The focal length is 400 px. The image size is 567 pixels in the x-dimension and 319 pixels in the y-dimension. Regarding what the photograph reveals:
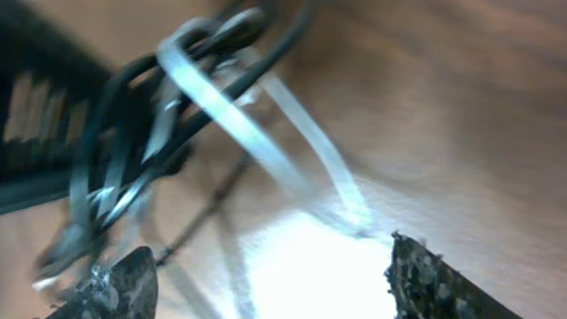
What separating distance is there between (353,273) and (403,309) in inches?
4.55

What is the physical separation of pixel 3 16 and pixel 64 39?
25 millimetres

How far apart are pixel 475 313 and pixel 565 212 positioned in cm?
12.4

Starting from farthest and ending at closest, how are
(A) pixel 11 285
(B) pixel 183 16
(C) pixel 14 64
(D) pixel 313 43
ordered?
(A) pixel 11 285
(B) pixel 183 16
(D) pixel 313 43
(C) pixel 14 64

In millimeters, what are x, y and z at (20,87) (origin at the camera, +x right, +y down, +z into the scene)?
(-68, -19, 98)

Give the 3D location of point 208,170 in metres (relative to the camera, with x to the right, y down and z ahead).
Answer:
(-0.046, 0.007, 0.242)

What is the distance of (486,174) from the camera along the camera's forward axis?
174 millimetres

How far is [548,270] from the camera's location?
0.164 m

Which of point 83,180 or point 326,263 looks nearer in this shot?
point 83,180

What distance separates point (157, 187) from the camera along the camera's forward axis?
0.261m

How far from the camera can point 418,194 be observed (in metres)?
0.186

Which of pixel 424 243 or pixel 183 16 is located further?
pixel 183 16

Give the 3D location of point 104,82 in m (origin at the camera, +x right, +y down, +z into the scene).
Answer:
(-0.051, -0.022, 0.109)

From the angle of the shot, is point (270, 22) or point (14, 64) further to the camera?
point (270, 22)

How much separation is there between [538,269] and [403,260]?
108 millimetres

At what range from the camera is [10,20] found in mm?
92

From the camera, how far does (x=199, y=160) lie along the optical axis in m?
0.245

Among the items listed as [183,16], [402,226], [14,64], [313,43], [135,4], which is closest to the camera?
[14,64]

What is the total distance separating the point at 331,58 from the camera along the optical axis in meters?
0.207

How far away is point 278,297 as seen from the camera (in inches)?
8.60

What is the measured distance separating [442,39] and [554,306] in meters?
0.119

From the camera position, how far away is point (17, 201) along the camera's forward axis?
10.5cm

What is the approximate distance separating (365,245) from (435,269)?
0.119 m
